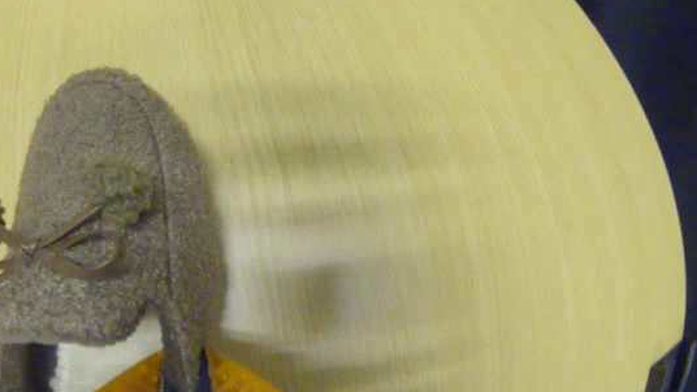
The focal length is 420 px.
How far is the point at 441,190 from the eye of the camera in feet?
0.786

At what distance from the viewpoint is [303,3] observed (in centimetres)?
25.4

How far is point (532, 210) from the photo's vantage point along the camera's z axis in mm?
255

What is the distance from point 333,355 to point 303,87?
6.61 inches

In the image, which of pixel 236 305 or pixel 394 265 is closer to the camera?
pixel 236 305

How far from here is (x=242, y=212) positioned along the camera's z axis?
20.6cm

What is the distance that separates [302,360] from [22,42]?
0.287 m

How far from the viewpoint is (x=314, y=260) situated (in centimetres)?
21.0

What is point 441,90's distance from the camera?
260 mm

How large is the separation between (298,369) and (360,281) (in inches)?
2.36

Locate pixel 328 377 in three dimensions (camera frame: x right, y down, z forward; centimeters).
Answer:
(-0.3, 10.5, 19.7)

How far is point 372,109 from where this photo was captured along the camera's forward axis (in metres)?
0.242

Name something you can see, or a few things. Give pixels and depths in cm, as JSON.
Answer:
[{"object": "table", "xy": [372, 87], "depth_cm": 24.6}]

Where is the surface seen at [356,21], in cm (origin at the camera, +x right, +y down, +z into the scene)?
(1.3, -13.1, 26.0)

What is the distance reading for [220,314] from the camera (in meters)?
0.189

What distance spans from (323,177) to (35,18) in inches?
9.21

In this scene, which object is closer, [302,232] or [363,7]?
[302,232]
